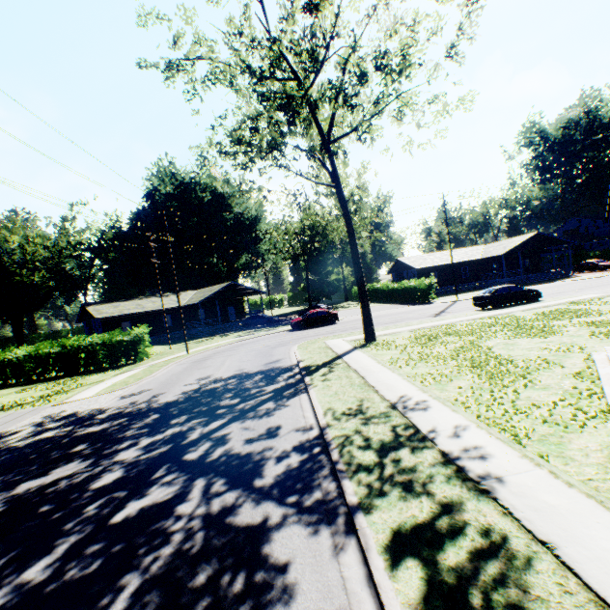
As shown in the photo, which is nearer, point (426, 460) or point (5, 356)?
point (426, 460)

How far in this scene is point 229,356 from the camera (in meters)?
21.5

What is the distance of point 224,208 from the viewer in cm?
6113

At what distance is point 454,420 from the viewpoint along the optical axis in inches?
286

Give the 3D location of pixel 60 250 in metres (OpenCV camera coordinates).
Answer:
(-36.70, -8.13, 46.03)

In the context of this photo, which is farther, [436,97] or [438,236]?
[438,236]

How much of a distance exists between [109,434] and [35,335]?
84062 mm

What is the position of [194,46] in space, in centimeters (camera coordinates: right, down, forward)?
(-564, -1314, 1571)

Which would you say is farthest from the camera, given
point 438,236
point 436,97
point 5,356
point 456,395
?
point 438,236

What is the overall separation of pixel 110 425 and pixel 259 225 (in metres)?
61.0

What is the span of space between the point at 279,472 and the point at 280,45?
15.7 m

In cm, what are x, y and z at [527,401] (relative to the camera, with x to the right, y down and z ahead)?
(564, 244, 787)

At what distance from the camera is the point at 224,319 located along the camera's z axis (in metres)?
47.7

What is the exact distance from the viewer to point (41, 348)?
82.1 feet

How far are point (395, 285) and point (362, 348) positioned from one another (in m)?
31.6

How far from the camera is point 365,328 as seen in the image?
18.7 meters

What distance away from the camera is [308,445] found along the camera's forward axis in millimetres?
7388

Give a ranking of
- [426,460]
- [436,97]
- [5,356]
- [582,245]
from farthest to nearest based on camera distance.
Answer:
[582,245]
[5,356]
[436,97]
[426,460]

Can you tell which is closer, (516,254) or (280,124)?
(280,124)

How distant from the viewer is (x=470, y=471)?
5.37 meters

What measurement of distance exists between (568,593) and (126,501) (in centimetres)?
708

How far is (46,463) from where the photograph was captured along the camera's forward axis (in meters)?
8.59

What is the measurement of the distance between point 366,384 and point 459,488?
5.80m
